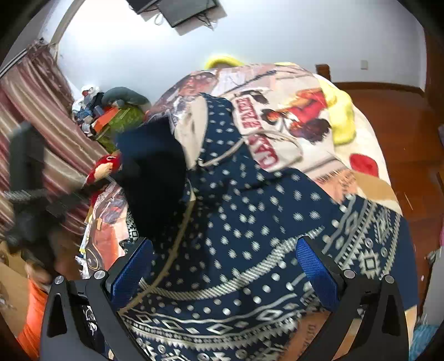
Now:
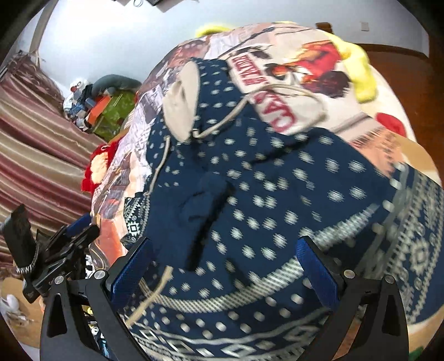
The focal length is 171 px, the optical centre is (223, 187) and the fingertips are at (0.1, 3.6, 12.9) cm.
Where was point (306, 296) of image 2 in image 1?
[273, 286]
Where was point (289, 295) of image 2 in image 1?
[261, 286]
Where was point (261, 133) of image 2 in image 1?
[250, 168]
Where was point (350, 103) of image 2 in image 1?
[323, 148]
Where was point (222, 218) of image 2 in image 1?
[215, 229]
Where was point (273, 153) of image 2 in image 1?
[257, 185]
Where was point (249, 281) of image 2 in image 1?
[232, 275]
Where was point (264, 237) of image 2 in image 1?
[244, 243]
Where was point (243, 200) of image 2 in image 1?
[231, 216]
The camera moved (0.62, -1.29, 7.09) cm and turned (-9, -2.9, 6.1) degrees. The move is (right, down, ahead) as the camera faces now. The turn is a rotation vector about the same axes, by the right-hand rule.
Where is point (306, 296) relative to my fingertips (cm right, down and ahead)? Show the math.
Same point in image 1: (273, 286)
Lens distortion: too large to triangulate
Estimated depth ≈ 11.6 cm
Right of the camera ≈ 7.3 cm
Down from the camera ≈ 9.6 cm
Offset = (right, down, depth) - fingertips = (7.3, 9.6, 11.6) - (0.1, 3.6, 12.9) = (7.2, 6.0, -1.3) cm
Between the fingers? no
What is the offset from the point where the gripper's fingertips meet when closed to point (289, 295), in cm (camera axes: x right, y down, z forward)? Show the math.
Same point in image 1: (261, 286)
Lens distortion: too large to triangulate
Estimated depth ≈ 12.5 cm
Right of the camera ≈ 6.0 cm
Down from the camera ≈ 9.9 cm
Offset = (right, down, depth) - fingertips = (6.0, 9.9, 12.5) - (0.1, 3.6, 12.9) = (5.9, 6.3, -0.4) cm
Between the fingers? no
